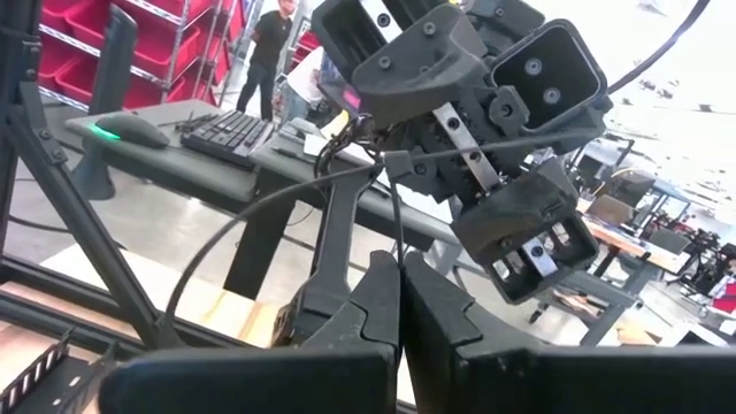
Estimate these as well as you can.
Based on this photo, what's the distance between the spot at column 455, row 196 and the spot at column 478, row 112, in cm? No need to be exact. About 5 cm.
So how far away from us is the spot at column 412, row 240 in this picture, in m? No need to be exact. About 0.78 m.
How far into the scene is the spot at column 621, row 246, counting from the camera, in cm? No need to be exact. About 202 cm.
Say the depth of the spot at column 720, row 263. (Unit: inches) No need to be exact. About 140 in.
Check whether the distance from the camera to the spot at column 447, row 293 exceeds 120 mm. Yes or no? No.
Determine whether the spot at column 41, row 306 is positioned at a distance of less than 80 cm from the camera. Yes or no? Yes.
